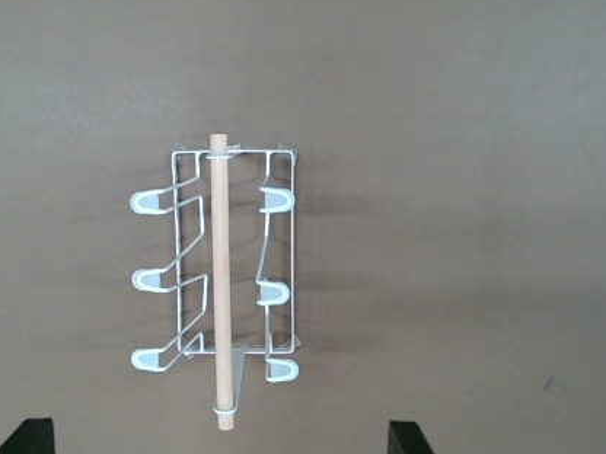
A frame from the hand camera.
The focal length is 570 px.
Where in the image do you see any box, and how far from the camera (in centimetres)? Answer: This photo doesn't show any box.
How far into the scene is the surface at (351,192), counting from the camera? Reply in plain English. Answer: The scene depth at the surface at (351,192) is 62.9 cm.
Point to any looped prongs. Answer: (147,281)
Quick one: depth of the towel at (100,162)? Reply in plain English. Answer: I can't tell, because I don't see any towel.
